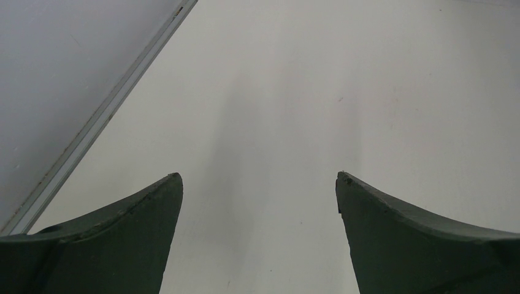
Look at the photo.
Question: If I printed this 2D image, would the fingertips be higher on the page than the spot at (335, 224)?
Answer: Yes.

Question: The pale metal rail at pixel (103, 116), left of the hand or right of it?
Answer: That's left.

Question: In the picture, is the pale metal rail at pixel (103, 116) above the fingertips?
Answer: Yes.

